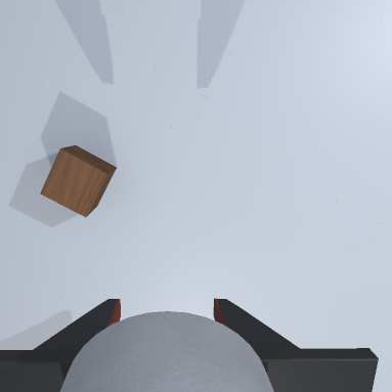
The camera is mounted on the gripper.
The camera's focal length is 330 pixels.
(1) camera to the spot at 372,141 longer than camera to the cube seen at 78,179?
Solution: yes
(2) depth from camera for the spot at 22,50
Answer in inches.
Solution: 8.5
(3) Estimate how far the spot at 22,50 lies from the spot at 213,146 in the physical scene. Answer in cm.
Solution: 13.9
